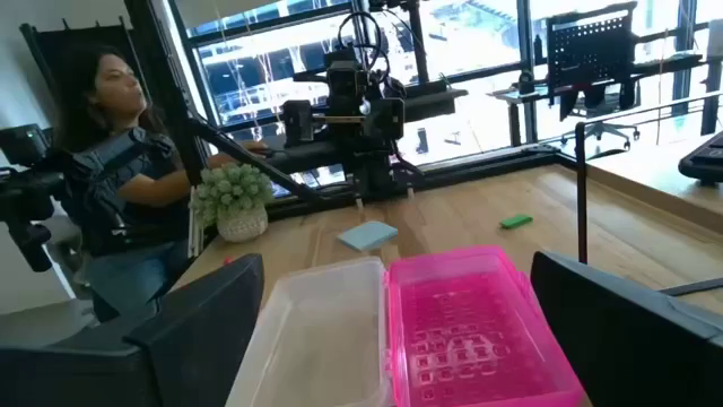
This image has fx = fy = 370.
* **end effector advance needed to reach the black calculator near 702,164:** 5 in.
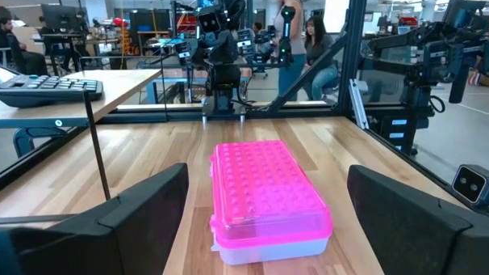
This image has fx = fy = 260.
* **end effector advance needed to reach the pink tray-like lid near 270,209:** 5 in.
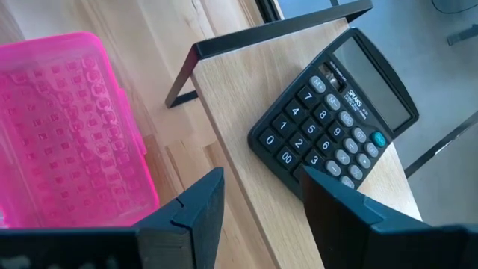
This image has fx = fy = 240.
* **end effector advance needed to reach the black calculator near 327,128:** 4 in.
